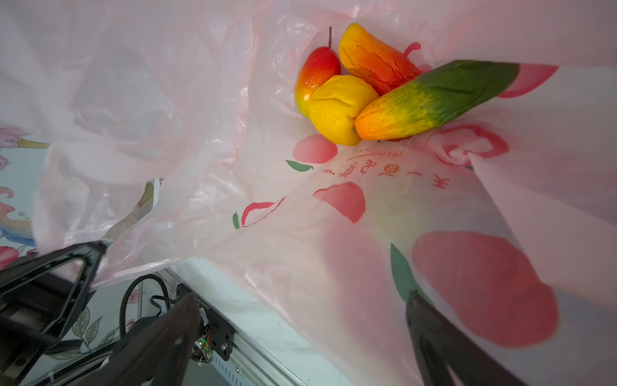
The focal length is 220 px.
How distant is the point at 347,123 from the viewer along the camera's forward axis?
0.706 ft

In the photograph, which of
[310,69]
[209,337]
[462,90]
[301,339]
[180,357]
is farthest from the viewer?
[209,337]

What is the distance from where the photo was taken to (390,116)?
7.11 inches

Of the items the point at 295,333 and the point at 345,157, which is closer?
the point at 345,157

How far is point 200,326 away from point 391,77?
55.5 cm

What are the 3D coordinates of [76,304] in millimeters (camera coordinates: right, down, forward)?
(-191, 94, 182)

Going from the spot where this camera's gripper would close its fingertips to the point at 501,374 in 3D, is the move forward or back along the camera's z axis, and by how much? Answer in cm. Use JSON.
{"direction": "back", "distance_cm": 3.6}

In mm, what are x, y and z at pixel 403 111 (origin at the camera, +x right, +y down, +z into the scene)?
(82, -56, 174)

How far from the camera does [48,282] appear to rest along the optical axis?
0.177m

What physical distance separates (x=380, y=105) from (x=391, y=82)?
4.0 centimetres

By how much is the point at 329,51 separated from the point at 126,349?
275mm

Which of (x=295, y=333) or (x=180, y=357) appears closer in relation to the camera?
(x=180, y=357)

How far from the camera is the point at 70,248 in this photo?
0.579ft

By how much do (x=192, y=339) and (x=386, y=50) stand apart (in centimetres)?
25.4

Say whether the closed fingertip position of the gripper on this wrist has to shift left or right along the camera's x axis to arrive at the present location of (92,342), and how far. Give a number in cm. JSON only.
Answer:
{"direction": "left", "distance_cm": 57.8}

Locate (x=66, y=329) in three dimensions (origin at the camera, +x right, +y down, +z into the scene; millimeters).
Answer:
(-200, 114, 184)

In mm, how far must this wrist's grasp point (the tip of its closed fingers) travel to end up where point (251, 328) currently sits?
389

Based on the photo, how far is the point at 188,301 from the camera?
0.299ft

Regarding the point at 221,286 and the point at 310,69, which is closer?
the point at 310,69

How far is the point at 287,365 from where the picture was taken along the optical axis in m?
0.370

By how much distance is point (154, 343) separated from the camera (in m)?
0.070

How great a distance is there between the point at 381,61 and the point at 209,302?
1.730 feet

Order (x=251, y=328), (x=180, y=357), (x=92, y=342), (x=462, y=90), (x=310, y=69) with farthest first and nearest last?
(x=92, y=342) → (x=251, y=328) → (x=310, y=69) → (x=462, y=90) → (x=180, y=357)

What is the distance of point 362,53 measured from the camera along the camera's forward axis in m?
0.215

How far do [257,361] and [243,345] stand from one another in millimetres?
41

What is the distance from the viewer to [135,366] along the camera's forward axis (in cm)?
6.2

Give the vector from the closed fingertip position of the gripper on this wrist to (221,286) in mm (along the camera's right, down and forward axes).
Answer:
(-169, 147, 358)
